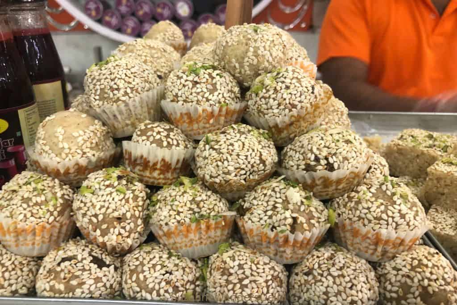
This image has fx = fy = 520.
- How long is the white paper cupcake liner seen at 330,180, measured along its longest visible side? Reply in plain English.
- close to 5.0 centimeters
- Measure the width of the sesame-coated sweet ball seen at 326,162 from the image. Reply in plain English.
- Around 5.3 centimeters across.
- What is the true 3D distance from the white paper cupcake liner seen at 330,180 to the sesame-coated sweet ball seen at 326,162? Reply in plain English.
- Looks like 1.1 centimeters.
